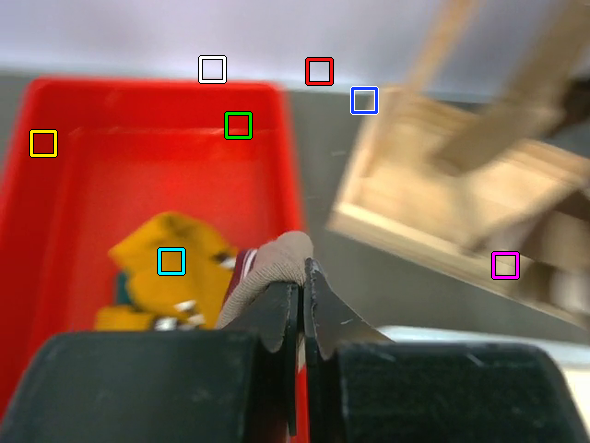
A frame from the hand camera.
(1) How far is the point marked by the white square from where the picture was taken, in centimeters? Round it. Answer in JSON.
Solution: {"value_cm": 56}
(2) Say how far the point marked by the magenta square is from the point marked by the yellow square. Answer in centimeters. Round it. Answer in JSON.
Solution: {"value_cm": 55}
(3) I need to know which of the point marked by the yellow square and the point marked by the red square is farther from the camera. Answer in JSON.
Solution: {"value": "point marked by the red square"}
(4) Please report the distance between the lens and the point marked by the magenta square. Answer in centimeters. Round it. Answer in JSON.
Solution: {"value_cm": 42}
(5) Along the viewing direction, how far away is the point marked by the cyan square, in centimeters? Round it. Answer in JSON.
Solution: {"value_cm": 31}
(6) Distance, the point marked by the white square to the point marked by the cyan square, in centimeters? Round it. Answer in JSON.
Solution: {"value_cm": 37}
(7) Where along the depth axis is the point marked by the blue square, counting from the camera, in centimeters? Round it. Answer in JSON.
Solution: {"value_cm": 58}
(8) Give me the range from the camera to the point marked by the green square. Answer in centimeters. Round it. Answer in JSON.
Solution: {"value_cm": 50}
